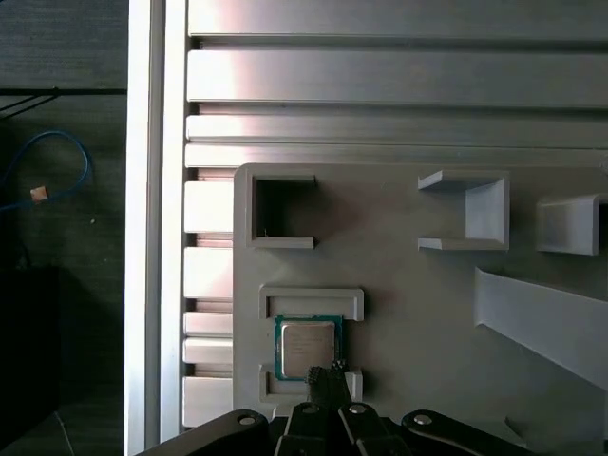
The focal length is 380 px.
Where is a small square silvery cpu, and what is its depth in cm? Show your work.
Position in the image: (307, 341)
Edges: (275, 348), (341, 348)
Apparent size = 341 - 275 = 66 px
Actual size ≈ 3.6 cm
Depth = focal length · actual size / apparent size = 380 · 3.6 / 66 = 20.7 cm
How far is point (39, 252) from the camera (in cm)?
110.8
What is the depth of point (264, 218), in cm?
20.7
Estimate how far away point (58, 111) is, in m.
1.113
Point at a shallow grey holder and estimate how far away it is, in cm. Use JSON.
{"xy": [484, 189], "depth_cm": 19.3}
